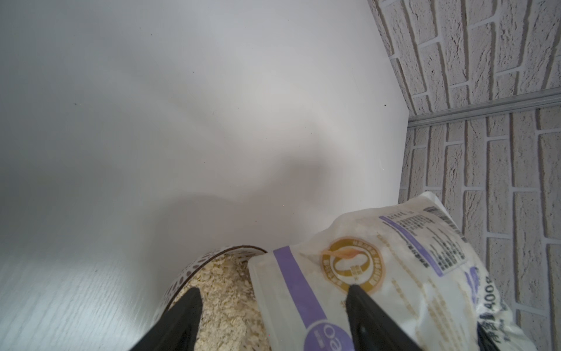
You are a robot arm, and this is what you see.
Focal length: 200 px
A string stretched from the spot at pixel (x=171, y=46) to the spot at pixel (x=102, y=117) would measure 7.8 centimeters.
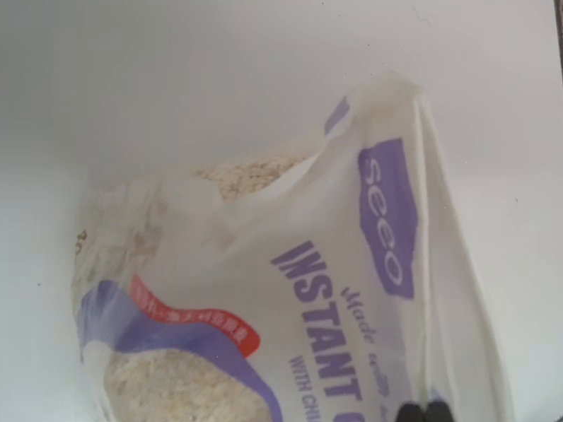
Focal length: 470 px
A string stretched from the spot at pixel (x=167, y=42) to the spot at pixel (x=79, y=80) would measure 4.4 centimeters.
